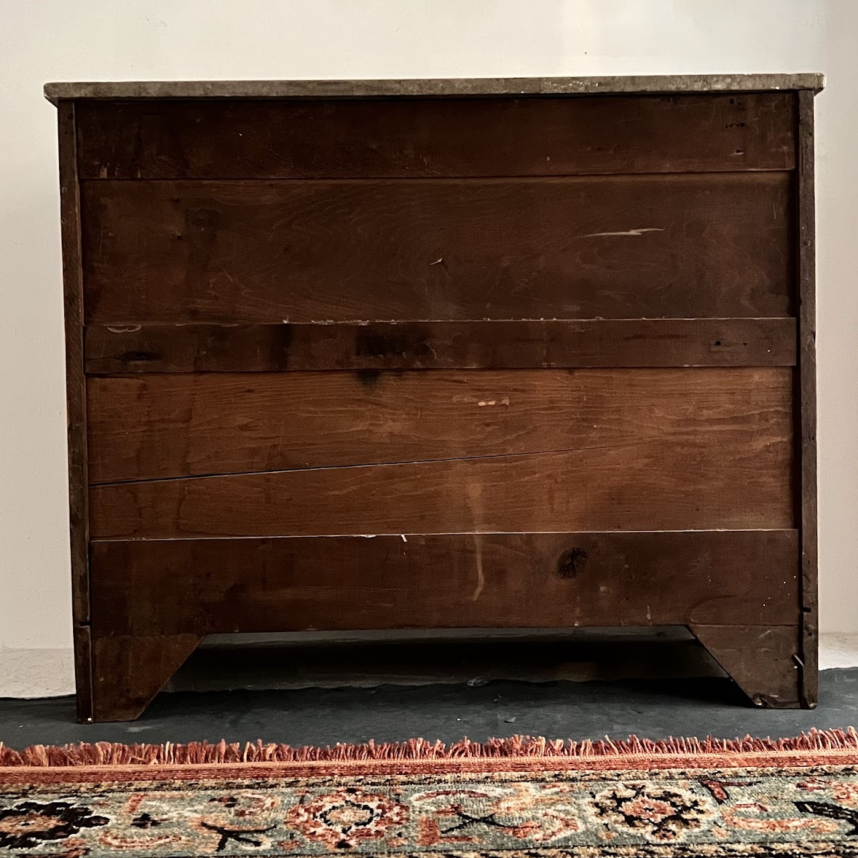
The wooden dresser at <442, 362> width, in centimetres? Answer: 101.4 centimetres.
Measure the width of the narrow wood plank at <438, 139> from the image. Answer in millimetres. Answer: 98 millimetres.
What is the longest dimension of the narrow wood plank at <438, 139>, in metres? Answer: 0.963 metres.
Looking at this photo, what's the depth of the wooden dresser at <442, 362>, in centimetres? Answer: 193.2 centimetres.
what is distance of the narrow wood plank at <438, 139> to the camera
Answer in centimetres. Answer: 193.2 centimetres.
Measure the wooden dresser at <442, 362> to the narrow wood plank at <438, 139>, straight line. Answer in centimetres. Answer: 30.3 centimetres.
